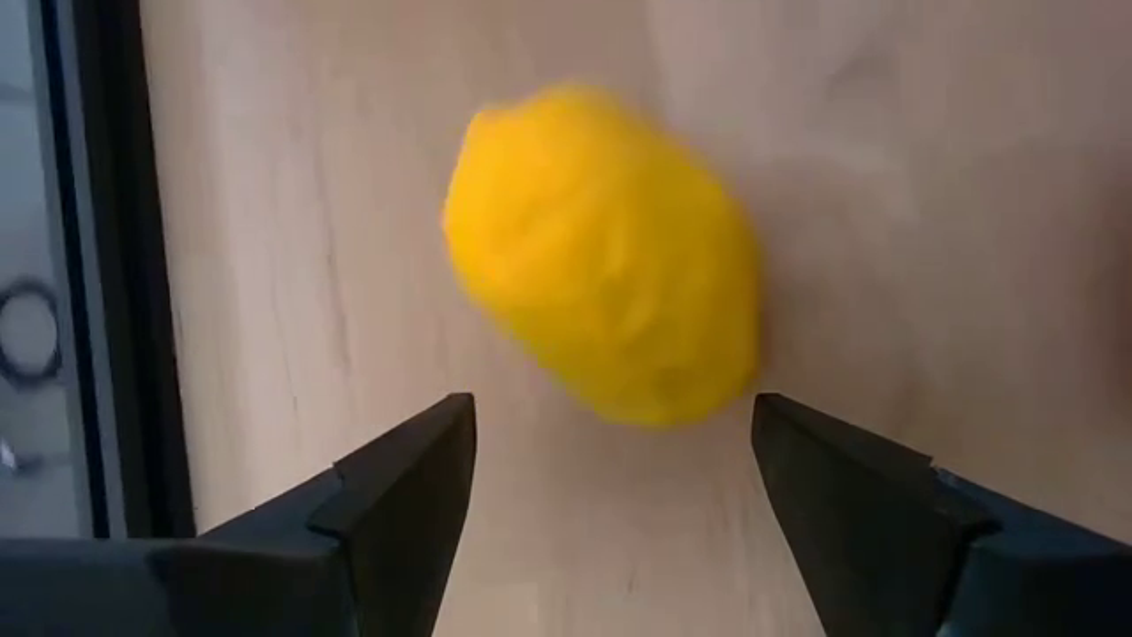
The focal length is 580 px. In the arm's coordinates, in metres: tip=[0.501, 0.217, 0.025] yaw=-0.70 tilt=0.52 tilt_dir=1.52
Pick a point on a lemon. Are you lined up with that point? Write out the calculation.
Lemon: at (602, 257)
Going straight down, the gripper lands at: (644, 414)
Error right in the image ~ 0.004 m
Error up in the image ~ 0.028 m
Image right, in the arm's axes = (cos(yaw), sin(yaw)) = (cos(-0.70), sin(-0.70)) = (0.765, -0.644)
Image up, in the arm's axes = (-sin(yaw), cos(yaw)) = (0.644, 0.765)
Move = error right * image right + error up * image up = 0.004 * (0.765, -0.644) + 0.028 * (0.644, 0.765) = (0.021, 0.019) m
Goal = tip + move = (0.501, 0.217) + (0.021, 0.019) = (0.522, 0.236) m
Distance to move = sqrt(0.021**2 + 0.019**2) = 0.028 m
Lined up (within 0.02 m)? 0.028 >= 0.02, so no
